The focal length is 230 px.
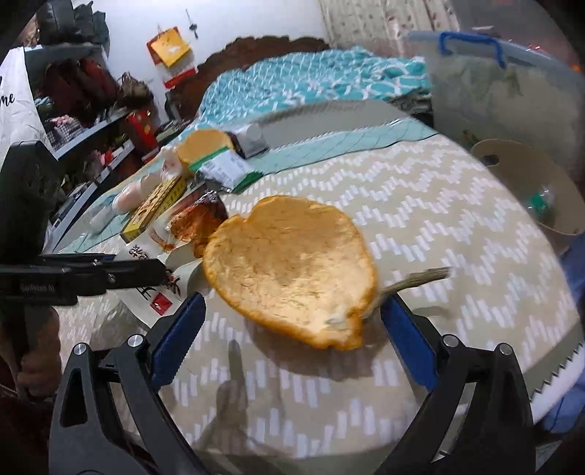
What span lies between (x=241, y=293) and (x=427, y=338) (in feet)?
0.301

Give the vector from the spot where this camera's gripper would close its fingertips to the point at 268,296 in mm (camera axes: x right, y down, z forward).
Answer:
(-13, -5, -17)

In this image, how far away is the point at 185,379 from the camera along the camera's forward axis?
11.9cm

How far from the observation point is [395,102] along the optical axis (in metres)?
0.478

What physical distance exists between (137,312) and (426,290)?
20.5cm

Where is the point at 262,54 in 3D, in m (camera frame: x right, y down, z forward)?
(-0.306, -1.886, 1.786)

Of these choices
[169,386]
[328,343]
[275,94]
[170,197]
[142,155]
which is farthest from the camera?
[142,155]

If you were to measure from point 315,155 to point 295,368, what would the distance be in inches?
10.21

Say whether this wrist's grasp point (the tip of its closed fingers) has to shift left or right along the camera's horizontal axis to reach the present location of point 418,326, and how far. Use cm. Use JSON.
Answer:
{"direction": "right", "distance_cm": 5.0}

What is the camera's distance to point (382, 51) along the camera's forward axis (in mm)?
1203

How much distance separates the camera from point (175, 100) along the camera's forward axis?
74.93 inches

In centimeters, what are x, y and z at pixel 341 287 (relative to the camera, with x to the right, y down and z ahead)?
(2.4, 2.6, 10.6)

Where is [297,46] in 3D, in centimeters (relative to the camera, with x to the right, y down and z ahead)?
(6.3, -201.5, 179.7)

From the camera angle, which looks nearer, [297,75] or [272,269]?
[272,269]

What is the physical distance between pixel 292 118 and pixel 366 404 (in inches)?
20.56

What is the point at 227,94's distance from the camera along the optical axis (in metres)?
1.637

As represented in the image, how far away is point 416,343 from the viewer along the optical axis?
0.072m

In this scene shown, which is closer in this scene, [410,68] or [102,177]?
[410,68]

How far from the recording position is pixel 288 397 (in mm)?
99

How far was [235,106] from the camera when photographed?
111.4 centimetres

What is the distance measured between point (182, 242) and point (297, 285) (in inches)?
3.97

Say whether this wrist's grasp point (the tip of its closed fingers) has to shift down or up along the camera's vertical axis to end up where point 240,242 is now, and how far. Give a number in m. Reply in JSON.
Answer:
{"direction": "up", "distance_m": 0.032}

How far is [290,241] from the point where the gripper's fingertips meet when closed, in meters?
0.033

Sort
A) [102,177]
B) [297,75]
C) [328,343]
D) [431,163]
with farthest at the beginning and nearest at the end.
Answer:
1. [297,75]
2. [102,177]
3. [431,163]
4. [328,343]

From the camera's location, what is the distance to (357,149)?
10.68 inches

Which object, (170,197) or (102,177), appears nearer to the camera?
(170,197)

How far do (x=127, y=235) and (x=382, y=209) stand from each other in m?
0.296
